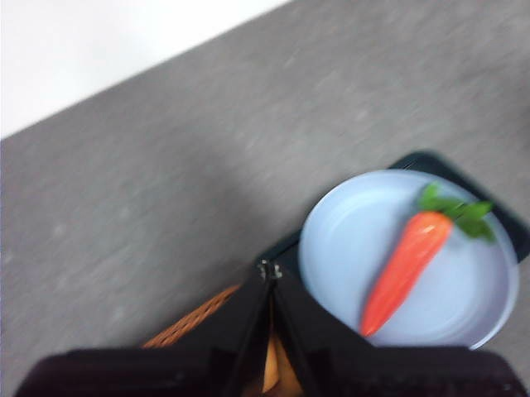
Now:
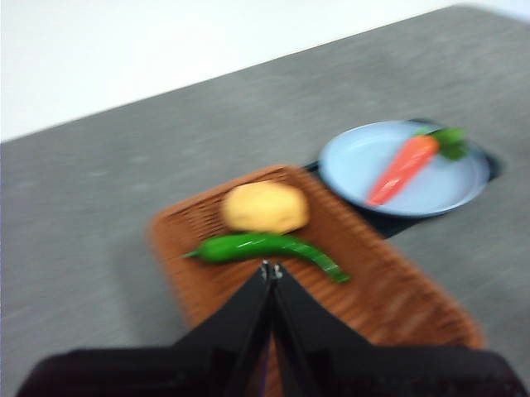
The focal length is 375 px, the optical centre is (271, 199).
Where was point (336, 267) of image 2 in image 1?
out of view
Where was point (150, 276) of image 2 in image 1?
out of view
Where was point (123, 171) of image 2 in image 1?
[43, 253]
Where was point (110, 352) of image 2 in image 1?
on the gripper
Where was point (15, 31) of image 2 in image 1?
out of view
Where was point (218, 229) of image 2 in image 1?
hidden
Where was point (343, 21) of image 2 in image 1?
out of view
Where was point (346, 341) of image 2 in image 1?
on the gripper
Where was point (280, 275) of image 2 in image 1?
on the gripper
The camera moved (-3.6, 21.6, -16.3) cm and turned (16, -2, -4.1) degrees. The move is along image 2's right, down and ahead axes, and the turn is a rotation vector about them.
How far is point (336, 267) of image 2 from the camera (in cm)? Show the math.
Match in image 1: out of view, so can't triangulate
Depth: about 39.8 cm
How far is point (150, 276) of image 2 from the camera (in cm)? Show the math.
Match in image 1: out of view, so can't triangulate
Depth: about 43.8 cm
